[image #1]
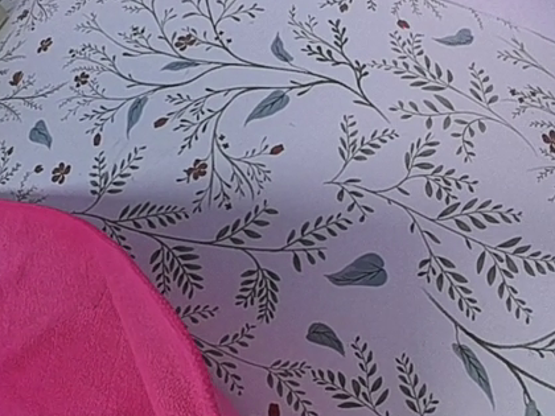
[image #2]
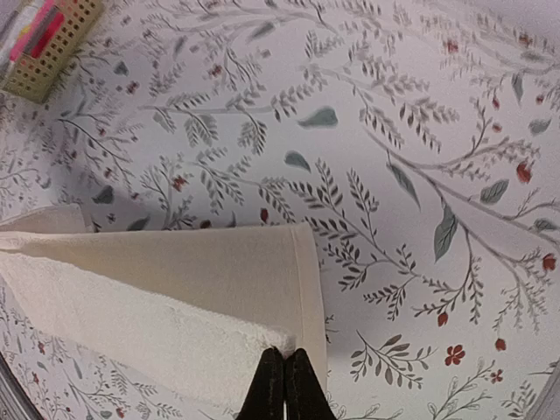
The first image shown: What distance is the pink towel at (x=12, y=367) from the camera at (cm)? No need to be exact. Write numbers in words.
Twenty-six centimetres.
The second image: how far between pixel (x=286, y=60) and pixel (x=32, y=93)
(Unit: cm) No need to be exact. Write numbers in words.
Thirty-nine centimetres.
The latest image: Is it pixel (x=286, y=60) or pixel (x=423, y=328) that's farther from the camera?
Pixel (x=286, y=60).
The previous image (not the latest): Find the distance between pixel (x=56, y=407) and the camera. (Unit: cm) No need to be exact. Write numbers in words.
Twenty-four centimetres.
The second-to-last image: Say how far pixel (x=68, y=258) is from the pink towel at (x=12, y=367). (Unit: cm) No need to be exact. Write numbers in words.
Nine centimetres.
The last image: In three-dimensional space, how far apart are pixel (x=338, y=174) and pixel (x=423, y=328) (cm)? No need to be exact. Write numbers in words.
Thirteen centimetres.
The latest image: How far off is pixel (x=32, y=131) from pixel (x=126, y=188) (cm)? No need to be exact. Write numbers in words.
Twenty-six centimetres.
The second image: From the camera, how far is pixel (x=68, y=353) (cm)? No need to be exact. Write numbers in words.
Twenty-six centimetres.
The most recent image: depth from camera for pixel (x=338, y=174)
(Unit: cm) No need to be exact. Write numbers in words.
Twenty-two centimetres.
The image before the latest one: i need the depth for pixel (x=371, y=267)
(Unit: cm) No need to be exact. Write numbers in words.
Twenty-four centimetres.
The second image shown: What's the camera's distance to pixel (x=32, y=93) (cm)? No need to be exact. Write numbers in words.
Thirty-two centimetres.
